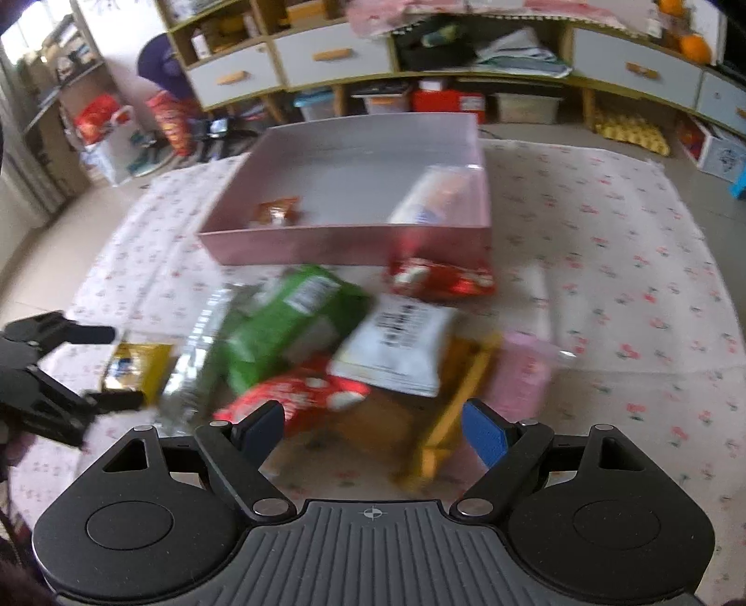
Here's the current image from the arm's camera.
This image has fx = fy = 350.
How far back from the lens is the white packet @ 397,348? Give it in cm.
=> 20.4 centimetres
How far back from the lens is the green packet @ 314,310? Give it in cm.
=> 21.8 centimetres
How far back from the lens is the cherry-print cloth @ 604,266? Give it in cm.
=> 24.4 centimetres
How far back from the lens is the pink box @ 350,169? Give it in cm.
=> 36.8 centimetres
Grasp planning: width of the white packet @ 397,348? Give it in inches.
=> 2.3 inches
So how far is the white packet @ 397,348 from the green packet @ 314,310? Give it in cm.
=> 5.8 centimetres
